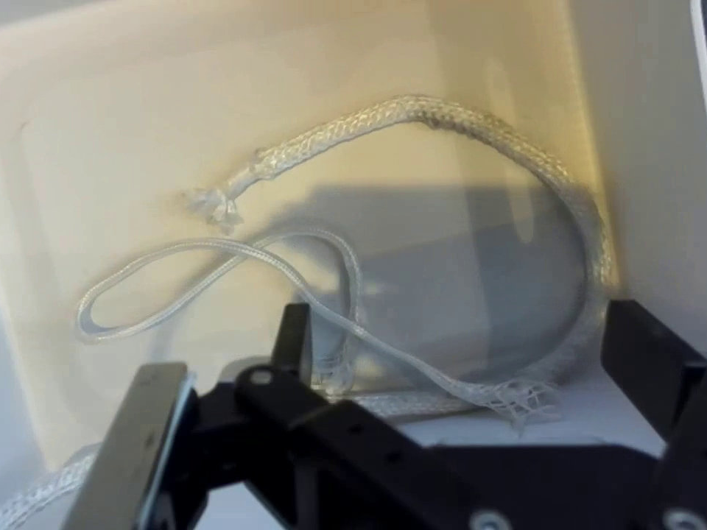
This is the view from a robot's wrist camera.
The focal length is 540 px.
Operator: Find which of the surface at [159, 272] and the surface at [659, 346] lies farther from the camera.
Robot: The surface at [159, 272]
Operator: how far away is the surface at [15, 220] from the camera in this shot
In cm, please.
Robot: About 31.3 centimetres
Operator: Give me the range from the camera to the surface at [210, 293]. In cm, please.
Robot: About 31.4 centimetres
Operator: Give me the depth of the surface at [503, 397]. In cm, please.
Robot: About 31.3 centimetres
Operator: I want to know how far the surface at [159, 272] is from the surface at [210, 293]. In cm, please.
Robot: About 3.1 centimetres
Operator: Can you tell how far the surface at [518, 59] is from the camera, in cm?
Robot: About 30.1 centimetres
